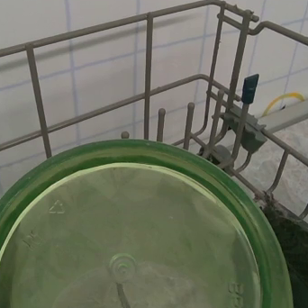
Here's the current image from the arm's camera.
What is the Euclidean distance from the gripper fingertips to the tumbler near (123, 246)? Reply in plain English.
The distance separating the tumbler near (123, 246) from the fingertips is 9mm.

